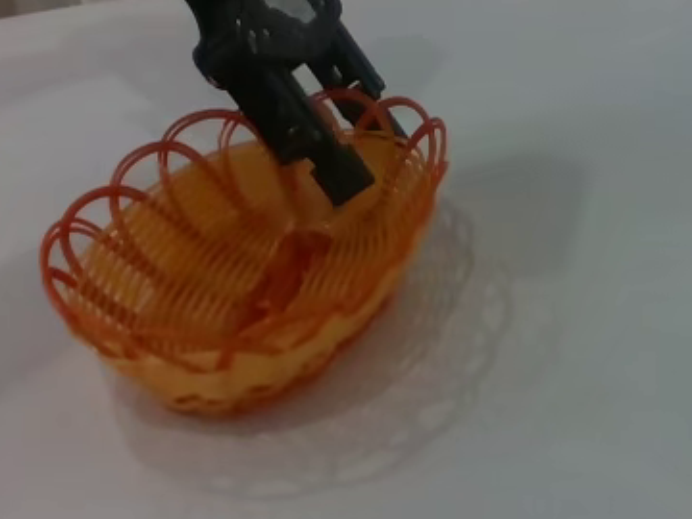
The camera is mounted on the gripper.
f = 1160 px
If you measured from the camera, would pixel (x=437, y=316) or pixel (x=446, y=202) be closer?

Pixel (x=437, y=316).

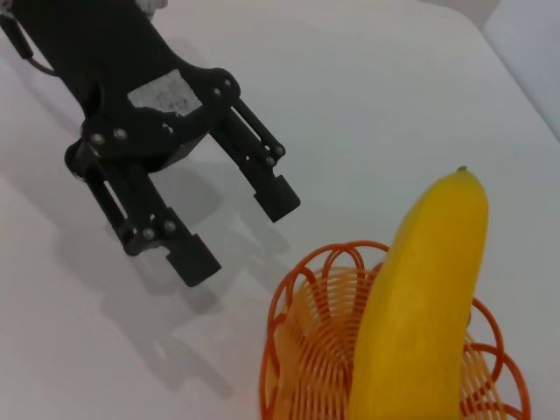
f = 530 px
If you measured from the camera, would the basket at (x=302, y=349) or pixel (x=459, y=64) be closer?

The basket at (x=302, y=349).

